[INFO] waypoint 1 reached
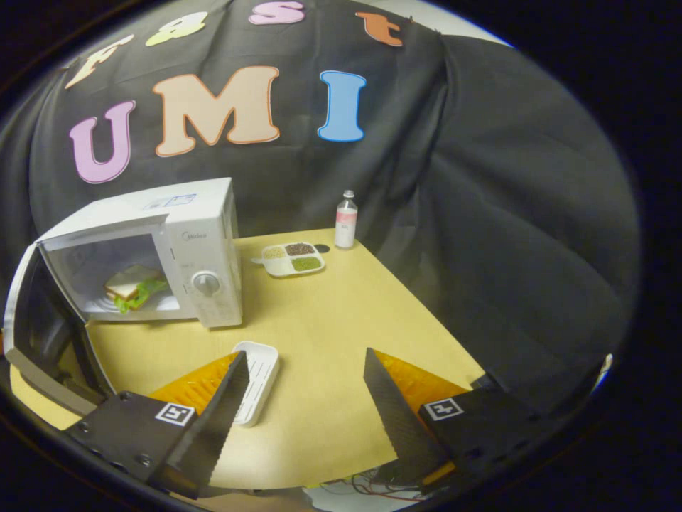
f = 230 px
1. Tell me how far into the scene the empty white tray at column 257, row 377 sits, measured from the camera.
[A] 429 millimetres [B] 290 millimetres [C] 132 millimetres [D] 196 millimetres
[B]
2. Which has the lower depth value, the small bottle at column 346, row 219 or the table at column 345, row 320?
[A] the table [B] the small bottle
[A]
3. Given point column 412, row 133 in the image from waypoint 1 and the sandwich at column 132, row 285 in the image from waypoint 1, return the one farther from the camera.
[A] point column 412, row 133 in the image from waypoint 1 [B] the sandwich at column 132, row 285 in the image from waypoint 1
[A]
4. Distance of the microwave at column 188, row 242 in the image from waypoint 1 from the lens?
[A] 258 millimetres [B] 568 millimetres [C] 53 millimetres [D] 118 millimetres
[A]
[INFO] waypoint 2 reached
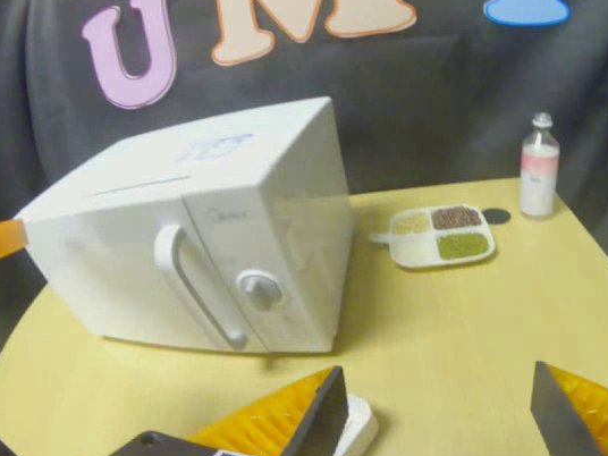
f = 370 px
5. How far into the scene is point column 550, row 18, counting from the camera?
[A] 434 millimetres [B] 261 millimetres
[A]
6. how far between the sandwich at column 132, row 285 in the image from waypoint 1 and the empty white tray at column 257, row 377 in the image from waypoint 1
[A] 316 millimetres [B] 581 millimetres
[A]
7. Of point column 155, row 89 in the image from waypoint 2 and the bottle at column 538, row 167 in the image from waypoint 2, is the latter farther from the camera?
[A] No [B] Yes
[A]
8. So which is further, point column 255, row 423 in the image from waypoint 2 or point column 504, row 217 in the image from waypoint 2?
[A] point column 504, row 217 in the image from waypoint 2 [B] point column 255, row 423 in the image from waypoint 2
[A]
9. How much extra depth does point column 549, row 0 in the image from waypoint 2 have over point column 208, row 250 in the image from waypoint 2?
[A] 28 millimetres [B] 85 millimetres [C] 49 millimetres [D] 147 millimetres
[B]
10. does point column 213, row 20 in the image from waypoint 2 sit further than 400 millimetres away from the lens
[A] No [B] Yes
[B]
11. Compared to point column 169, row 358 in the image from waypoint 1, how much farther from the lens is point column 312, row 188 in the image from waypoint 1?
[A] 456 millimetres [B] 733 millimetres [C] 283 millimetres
[A]
